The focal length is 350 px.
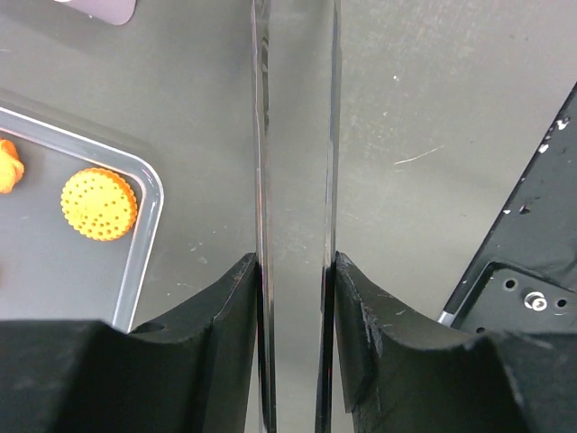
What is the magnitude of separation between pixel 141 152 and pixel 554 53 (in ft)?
0.85

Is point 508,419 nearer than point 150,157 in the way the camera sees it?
Yes

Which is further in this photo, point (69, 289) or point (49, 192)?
point (69, 289)

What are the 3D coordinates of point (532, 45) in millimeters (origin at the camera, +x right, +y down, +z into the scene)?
(140, -100, 203)

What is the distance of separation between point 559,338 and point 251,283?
9.7 centimetres

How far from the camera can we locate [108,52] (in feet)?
0.69

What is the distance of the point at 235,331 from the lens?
94mm

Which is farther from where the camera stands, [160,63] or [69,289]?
[69,289]

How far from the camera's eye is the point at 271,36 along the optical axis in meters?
0.21

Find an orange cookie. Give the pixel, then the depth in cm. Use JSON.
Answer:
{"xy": [98, 205], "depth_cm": 22.8}

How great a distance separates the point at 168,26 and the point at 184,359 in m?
0.21

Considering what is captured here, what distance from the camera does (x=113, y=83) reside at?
0.711 ft

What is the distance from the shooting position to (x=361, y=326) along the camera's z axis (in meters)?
0.08

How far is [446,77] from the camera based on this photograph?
210 millimetres

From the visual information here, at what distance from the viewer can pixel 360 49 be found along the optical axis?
0.21 metres

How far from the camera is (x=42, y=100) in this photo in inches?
8.69

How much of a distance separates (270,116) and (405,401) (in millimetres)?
190

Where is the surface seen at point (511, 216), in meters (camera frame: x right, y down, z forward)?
(0.147, -0.001, 0.234)
